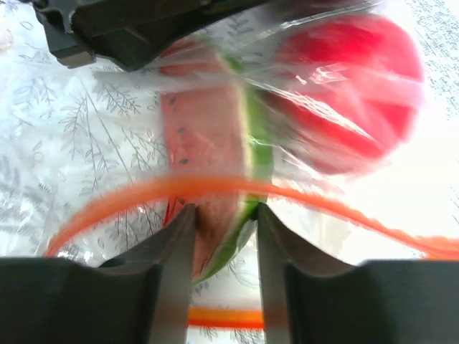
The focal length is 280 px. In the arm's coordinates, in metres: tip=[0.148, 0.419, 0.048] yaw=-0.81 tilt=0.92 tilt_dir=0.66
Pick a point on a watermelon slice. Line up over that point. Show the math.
Watermelon slice: pixel (216, 132)
Where the gripper would land: (227, 211)
Gap right in the image ≈ -0.005 m
Gap up in the image ≈ 0.044 m
Image right, in the arm's axes = (cos(yaw), sin(yaw)) = (cos(-0.81), sin(-0.81)) = (0.689, -0.724)
Image up, in the arm's axes = (-sin(yaw), cos(yaw)) = (0.724, 0.689)
Move = gap right × image right + gap up × image up = -0.005 × (0.689, -0.724) + 0.044 × (0.724, 0.689) = (0.028, 0.034) m
New position = tip + move = (0.148, 0.419) + (0.028, 0.034) = (0.176, 0.453) m
Distance to move = √(0.028² + 0.034²) = 0.044 m
Lined up before moving (within 0.02 m)? 0.044 ≥ 0.02, so no
